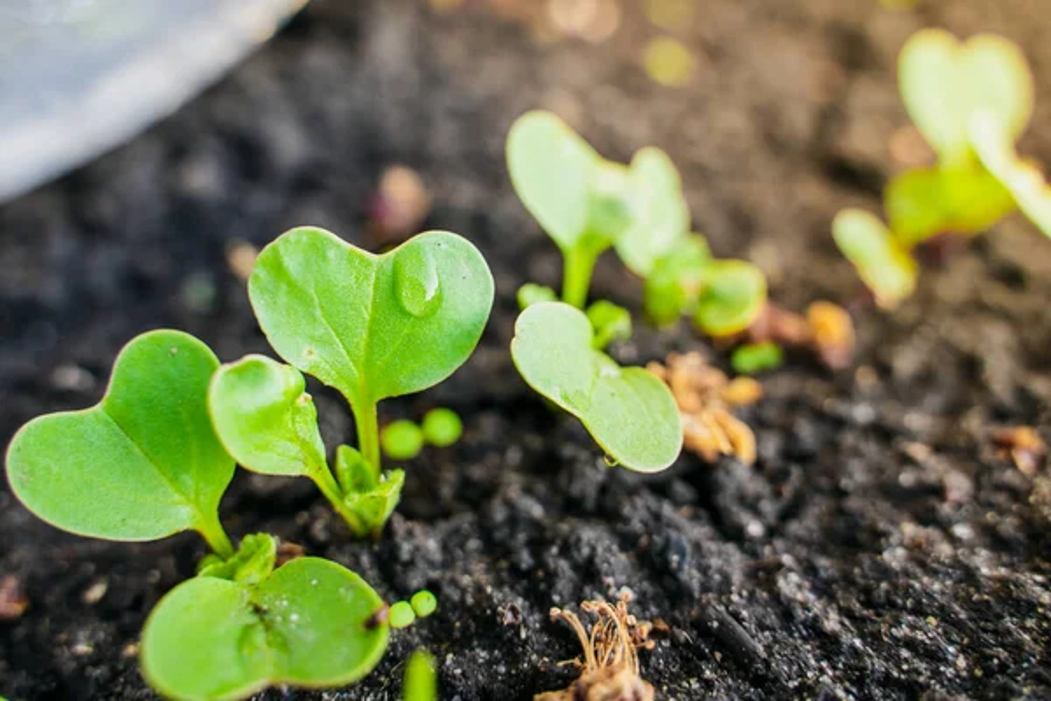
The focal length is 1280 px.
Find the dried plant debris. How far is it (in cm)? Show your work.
Position in the image: (710, 407)
Endpoints: (673, 353), (750, 463)
Size in the image = sqrt((750 - 673)^2 + (463 - 353)^2) = 134 px
True size ≈ 1.3 cm
Depth = focal length * true size / size in the image = 1280 * 1.3 / 134 = 12.4 cm
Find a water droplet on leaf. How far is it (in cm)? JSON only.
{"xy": [417, 281], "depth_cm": 9.6}
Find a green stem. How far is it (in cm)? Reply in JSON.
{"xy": [368, 433], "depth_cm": 10.4}
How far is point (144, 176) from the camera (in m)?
0.148
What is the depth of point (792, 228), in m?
0.150
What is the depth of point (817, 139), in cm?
16.1
